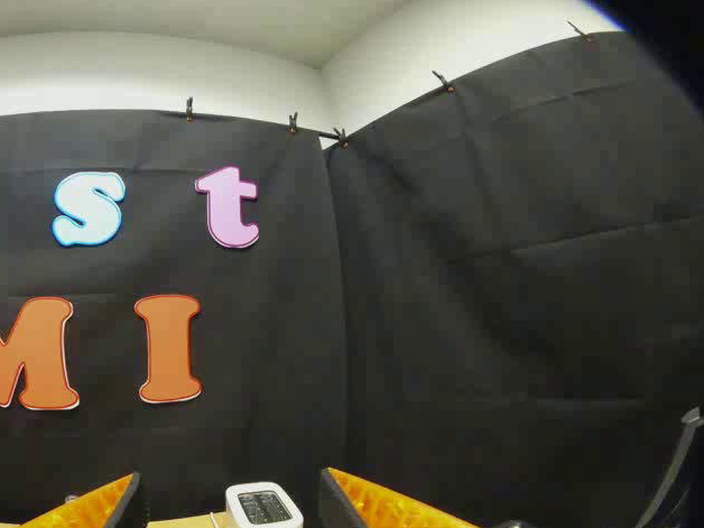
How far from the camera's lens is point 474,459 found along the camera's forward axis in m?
0.746

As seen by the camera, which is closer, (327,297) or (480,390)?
(480,390)

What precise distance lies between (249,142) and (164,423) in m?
0.995

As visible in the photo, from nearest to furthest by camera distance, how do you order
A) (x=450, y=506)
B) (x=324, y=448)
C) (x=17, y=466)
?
(x=17, y=466)
(x=450, y=506)
(x=324, y=448)

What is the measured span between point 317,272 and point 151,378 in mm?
602

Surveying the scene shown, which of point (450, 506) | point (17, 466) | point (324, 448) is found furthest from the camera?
point (324, 448)

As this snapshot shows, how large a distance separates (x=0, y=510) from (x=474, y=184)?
155.3 centimetres

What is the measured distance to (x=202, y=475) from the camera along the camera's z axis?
2.355 feet

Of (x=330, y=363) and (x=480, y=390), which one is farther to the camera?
(x=330, y=363)

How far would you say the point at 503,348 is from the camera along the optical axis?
0.794 meters

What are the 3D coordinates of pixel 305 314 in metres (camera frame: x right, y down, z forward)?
(-0.135, 0.167, 1.044)

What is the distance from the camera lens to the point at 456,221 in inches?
37.51

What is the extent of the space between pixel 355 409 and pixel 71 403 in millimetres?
824

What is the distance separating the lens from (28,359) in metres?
0.527

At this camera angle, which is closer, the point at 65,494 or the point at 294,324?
the point at 65,494

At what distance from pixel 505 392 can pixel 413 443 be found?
0.312 metres

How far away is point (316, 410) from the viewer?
3.250ft

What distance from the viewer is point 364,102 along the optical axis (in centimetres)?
166.4

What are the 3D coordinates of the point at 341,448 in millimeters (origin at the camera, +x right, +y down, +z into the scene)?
(6, 653, 1018)

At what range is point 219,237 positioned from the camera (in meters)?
0.927

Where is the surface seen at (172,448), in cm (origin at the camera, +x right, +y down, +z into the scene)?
(-41.1, 51.3, 68.9)

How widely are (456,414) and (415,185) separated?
71.8cm

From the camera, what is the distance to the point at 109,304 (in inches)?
27.13
